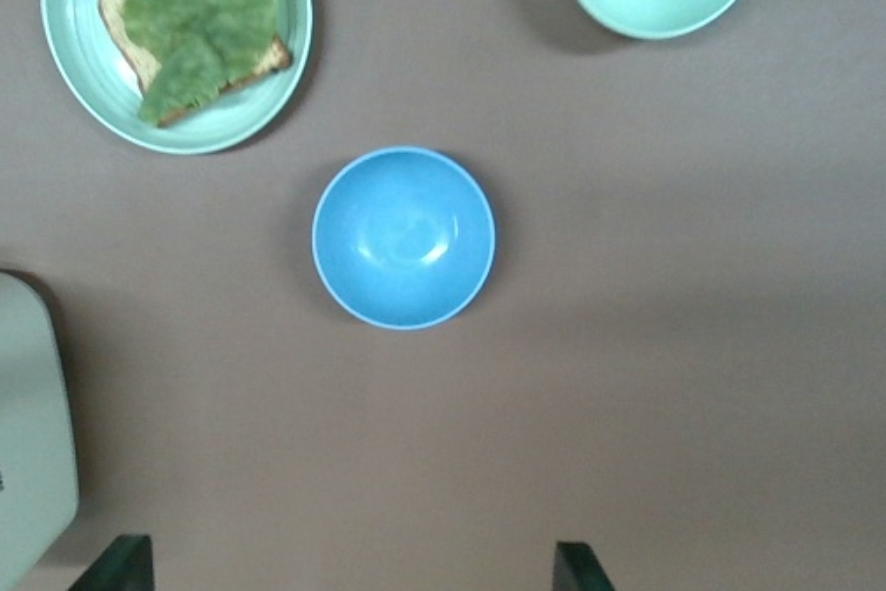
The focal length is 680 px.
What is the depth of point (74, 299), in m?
0.58
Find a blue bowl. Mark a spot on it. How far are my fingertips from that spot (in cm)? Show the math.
Where the fingertips would meet: pixel (354, 578), depth ≈ 16.4 cm
Blue bowl: pixel (404, 234), depth ≈ 53.5 cm
Forward = object depth - fingertip depth = 53.5 - 16.4 = 37.1 cm
Right of the fingertips ≈ 1.6 cm
Down from the fingertips ≈ -13.1 cm
Total distance = √(forward² + right² + down²) = √(37.1² + 1.6² + (-13.1)²) = 39.4 cm
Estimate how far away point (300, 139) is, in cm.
53.6
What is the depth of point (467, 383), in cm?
58.4
